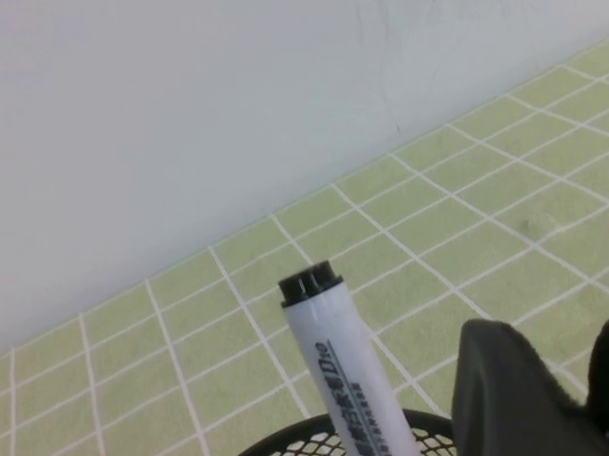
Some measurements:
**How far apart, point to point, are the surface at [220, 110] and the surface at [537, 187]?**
0.207 m.

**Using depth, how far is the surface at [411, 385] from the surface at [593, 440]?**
0.240 m.

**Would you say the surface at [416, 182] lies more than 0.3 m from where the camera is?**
Yep.

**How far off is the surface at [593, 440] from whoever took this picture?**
0.076 m.

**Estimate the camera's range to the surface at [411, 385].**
0.311 m.

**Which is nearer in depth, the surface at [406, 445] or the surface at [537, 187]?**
The surface at [406, 445].

